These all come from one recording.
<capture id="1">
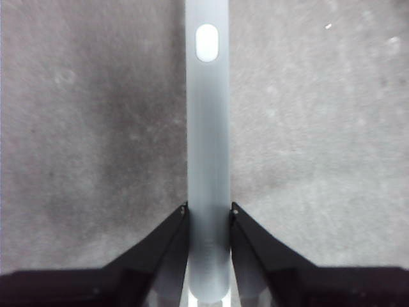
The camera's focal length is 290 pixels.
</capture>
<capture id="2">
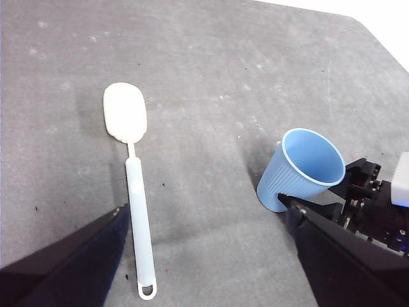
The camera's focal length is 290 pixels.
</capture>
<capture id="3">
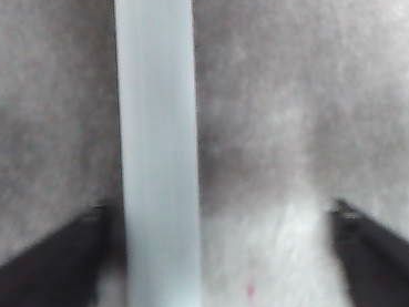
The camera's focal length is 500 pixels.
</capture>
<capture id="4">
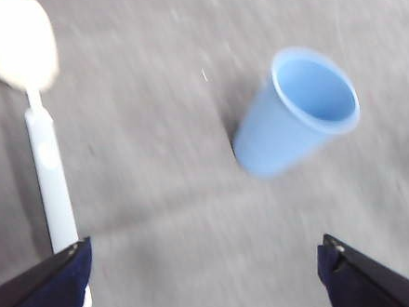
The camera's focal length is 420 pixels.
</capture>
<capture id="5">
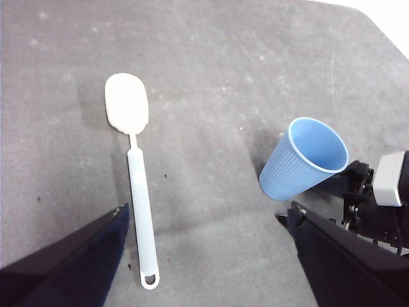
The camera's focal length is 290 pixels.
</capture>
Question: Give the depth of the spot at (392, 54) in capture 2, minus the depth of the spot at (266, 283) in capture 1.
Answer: 33.9 in

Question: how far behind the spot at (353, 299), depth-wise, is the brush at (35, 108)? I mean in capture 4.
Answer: around 9.7 in

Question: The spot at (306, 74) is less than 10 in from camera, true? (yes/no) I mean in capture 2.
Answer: no

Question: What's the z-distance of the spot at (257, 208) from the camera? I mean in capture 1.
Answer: around 8.8 in

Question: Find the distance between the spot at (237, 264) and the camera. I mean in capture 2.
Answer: around 14.0 in

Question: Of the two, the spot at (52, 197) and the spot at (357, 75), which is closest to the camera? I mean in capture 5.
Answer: the spot at (52, 197)

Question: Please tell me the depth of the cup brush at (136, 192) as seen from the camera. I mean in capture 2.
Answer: around 13.6 in

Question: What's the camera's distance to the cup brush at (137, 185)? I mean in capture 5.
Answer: around 13.7 in

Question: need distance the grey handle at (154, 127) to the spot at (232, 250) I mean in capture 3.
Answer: around 1.7 in

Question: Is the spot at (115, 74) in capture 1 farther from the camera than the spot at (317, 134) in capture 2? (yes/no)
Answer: no

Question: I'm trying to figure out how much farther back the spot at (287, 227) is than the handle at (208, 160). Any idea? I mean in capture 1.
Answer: around 4.4 in

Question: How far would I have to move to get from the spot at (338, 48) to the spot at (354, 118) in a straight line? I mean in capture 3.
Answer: around 0.8 in

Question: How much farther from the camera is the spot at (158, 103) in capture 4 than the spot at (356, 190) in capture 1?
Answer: 6.9 in

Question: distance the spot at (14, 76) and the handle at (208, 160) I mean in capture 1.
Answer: around 6.9 in

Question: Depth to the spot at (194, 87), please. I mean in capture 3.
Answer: around 5.5 in

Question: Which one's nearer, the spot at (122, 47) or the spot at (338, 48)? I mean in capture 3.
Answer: the spot at (122, 47)

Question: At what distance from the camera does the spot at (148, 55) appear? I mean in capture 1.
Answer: around 9.2 in

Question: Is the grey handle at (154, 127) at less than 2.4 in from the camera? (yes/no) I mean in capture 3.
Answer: no

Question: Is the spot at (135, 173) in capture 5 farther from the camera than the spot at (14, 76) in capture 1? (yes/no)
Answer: yes

